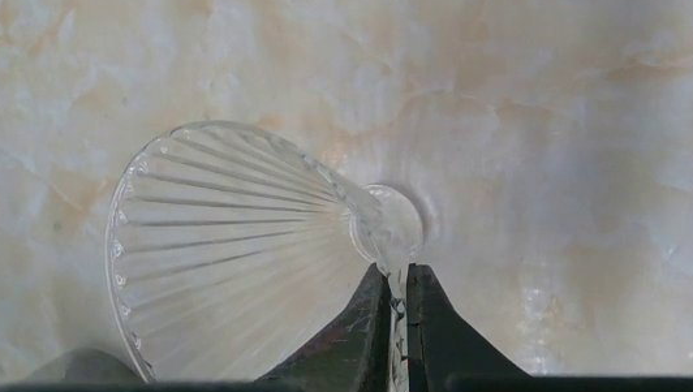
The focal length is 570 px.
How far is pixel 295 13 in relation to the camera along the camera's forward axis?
0.216 meters

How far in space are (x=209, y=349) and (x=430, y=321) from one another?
102 millimetres

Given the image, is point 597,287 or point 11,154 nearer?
point 597,287

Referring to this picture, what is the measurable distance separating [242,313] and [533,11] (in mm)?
133

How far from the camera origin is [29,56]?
0.302m

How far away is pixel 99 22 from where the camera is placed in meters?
0.271

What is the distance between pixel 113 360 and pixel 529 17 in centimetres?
27.0

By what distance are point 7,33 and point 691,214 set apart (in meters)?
0.324

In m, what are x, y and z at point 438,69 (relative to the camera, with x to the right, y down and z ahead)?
(0.032, -0.043, 0.190)

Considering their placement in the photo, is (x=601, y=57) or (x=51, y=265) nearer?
(x=601, y=57)

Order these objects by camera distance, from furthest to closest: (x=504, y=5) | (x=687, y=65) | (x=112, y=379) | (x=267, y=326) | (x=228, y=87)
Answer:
(x=112, y=379), (x=228, y=87), (x=267, y=326), (x=504, y=5), (x=687, y=65)

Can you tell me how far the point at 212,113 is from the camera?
0.246m

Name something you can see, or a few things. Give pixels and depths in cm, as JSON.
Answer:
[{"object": "dripper", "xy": [240, 258], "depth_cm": 18.4}]

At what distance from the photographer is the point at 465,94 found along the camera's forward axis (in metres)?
0.186

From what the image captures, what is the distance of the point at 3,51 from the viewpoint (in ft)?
1.022

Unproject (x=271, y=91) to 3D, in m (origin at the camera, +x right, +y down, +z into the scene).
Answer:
(-0.029, -0.041, 0.228)

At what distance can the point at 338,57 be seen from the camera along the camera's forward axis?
0.687ft

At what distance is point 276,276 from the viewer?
194 millimetres
